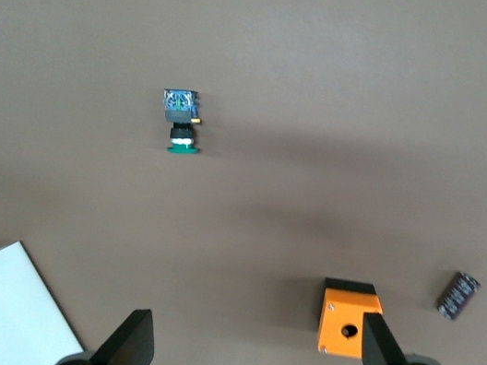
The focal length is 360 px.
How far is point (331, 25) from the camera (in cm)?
42.1
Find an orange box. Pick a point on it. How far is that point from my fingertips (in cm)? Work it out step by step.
Where the fingertips would meet: at (261, 321), depth ≈ 16.4 cm
Orange box: at (349, 300), depth ≈ 46.4 cm
Forward = object depth - fingertip depth = 46.4 - 16.4 = 30.0 cm
Right of the fingertips ≈ 9.5 cm
Down from the fingertips ≈ 8.2 cm
Total distance = sqrt(forward^2 + right^2 + down^2) = sqrt(30.0^2 + 9.5^2 + 8.2^2) = 32.5 cm
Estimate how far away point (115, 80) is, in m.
0.457
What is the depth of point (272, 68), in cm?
44.0
